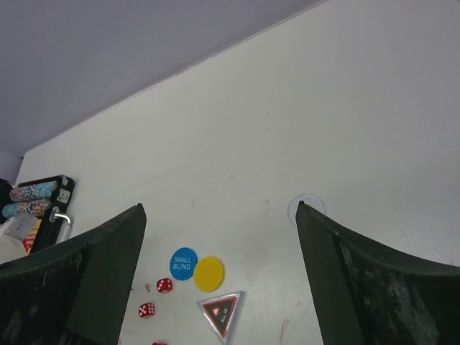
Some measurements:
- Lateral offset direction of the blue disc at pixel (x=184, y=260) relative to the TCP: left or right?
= left
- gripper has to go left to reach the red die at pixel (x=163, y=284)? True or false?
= true
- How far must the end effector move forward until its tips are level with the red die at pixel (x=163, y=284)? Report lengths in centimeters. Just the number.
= 7.0
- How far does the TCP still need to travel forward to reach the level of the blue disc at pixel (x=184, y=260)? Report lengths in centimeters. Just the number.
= 10.0
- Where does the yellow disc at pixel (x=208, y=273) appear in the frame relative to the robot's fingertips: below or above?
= below
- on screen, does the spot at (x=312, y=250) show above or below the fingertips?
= below
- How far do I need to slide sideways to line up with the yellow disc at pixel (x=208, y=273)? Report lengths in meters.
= left by 0.027
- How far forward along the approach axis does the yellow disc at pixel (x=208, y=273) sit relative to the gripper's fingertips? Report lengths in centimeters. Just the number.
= 7.4
